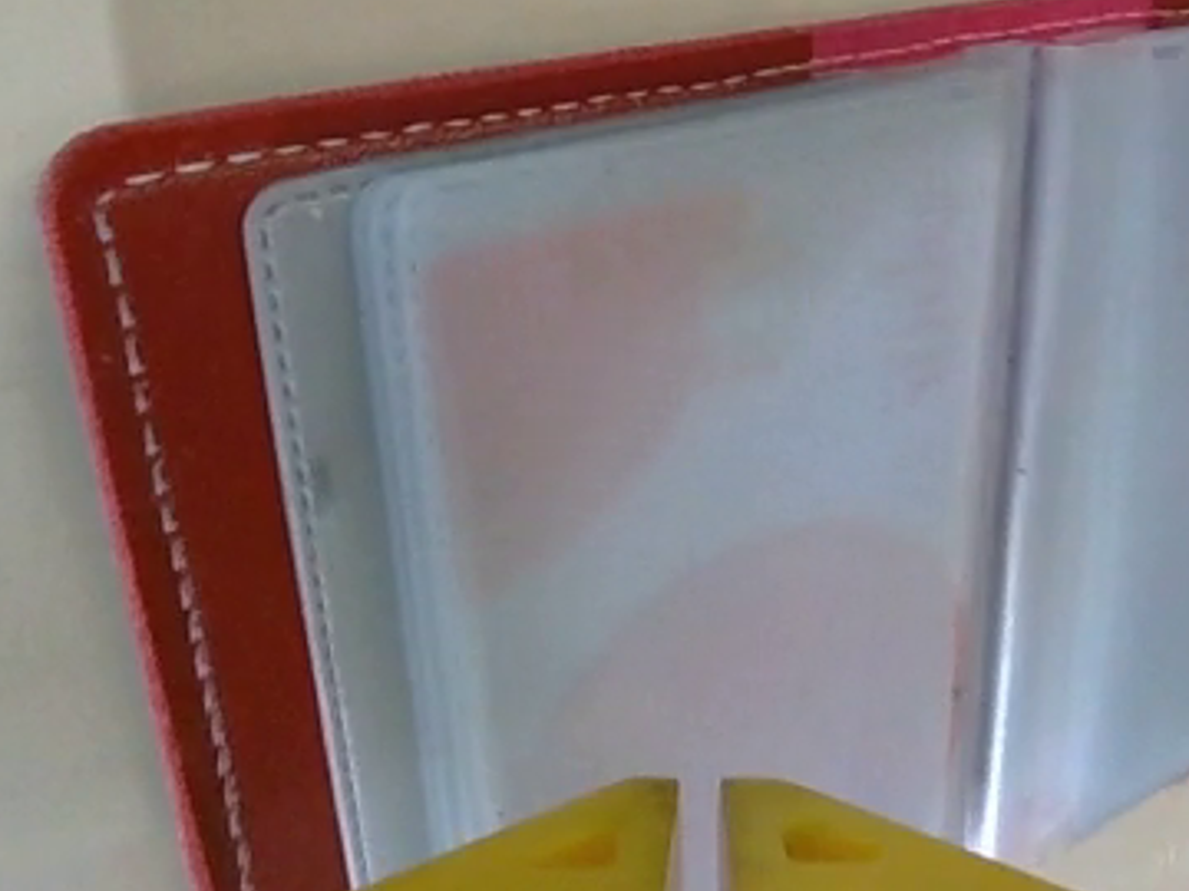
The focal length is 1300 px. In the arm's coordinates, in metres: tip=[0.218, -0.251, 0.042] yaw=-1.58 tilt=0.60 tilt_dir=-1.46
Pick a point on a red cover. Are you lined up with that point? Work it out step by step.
Red cover: pixel (143, 196)
Spot straight below the gripper: (576, 715)
Error right in the image ~ -0.025 m
Error up in the image ~ 0.047 m
Image right, in the arm's axes = (cos(yaw), sin(yaw)) = (cos(-1.58), sin(-1.58)) = (-0.009, -1.000)
Image up, in the arm's axes = (-sin(yaw), cos(yaw)) = (1.000, -0.009)
Move = error right * image right + error up * image up = -0.025 * (-0.009, -1.000) + 0.047 * (1.000, -0.009) = (0.047, 0.025) m
Goal = tip + move = (0.218, -0.251) + (0.047, 0.025) = (0.265, -0.226) m
Distance to move = sqrt(0.047**2 + 0.025**2) = 0.053 m
Lined up (within 0.02 m)? 0.053 >= 0.02, so no
